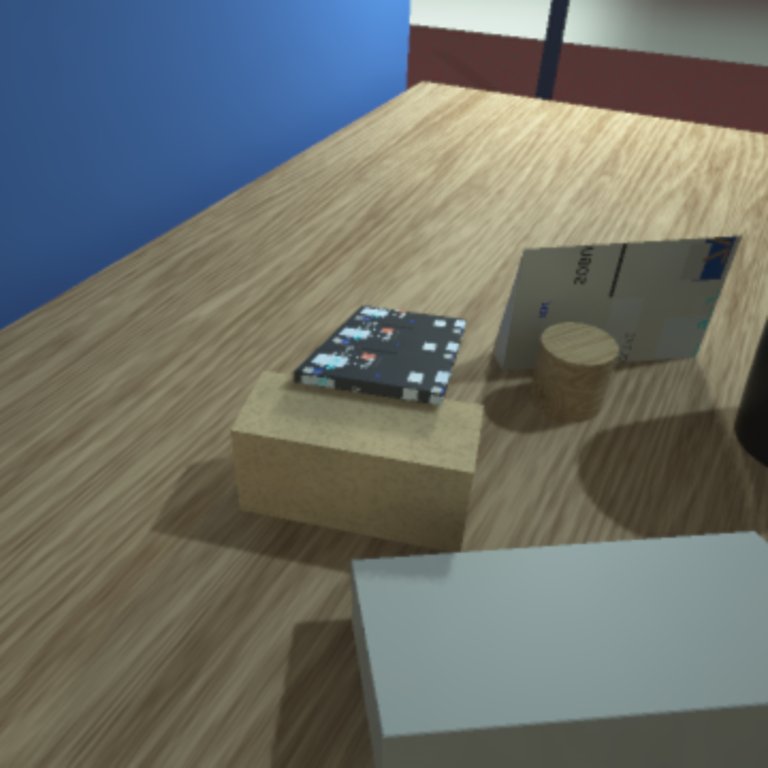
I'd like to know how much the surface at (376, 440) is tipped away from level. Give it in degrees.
0
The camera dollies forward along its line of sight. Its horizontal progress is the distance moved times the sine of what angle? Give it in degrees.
52
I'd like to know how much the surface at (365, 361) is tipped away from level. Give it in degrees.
20
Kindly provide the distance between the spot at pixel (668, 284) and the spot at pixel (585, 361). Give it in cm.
8.6
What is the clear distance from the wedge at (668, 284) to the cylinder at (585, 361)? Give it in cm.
1.1
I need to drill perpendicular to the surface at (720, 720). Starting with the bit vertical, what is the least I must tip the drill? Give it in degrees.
74
